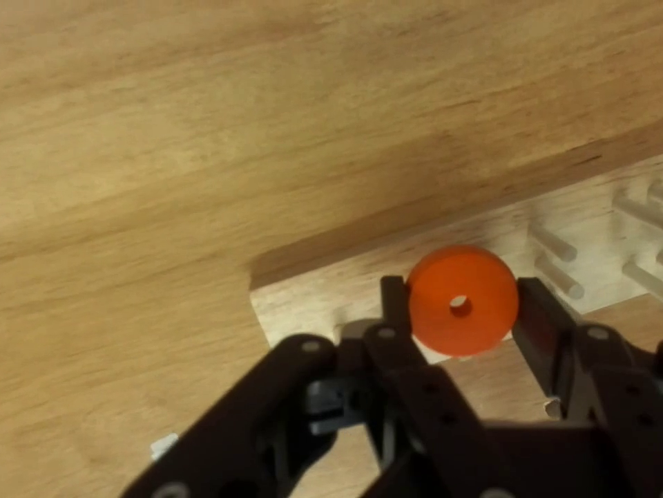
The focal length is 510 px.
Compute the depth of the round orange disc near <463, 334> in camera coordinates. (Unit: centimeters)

Roughly 15.5 cm.

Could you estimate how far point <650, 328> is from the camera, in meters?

Roughly 0.209 m.

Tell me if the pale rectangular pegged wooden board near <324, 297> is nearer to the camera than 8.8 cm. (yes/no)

No.

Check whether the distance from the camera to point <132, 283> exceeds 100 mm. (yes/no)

Yes.

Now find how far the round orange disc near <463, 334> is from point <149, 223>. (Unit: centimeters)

Roughly 11.6 cm.

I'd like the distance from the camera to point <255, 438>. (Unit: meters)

Roughly 0.090 m.

